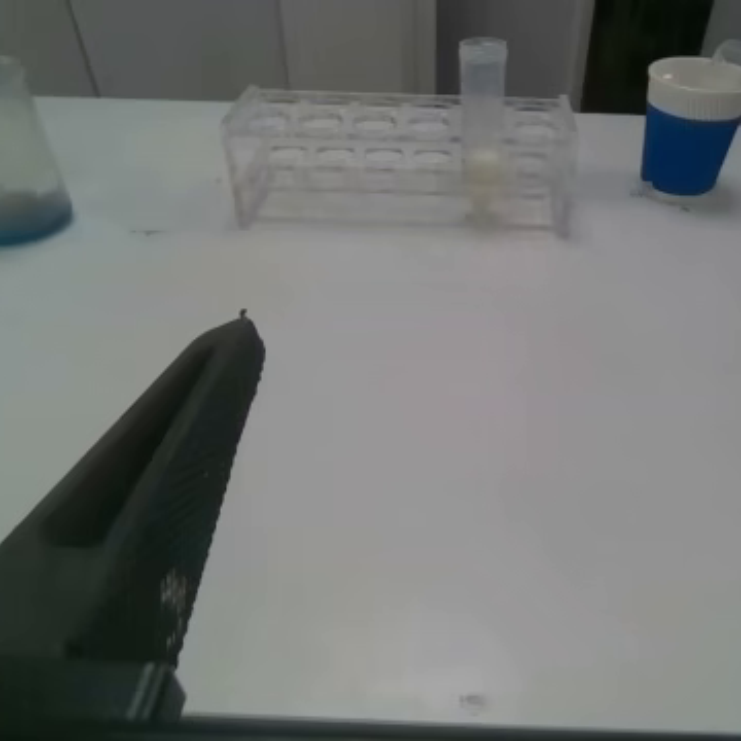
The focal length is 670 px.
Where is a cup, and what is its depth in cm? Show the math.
Position in the image: (700, 85)
Endpoints: (693, 194), (704, 59)
Apparent size = sqrt((704 - 693)^2 + (194 - 59)^2) = 135 px
Physical size: about 10.1 cm
Depth = focal length * physical size / apparent size = 670 * 10.1 / 135 = 50.1 cm
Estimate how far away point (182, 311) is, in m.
0.403
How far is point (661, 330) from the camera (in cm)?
39.8
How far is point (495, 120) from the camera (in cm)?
45.7
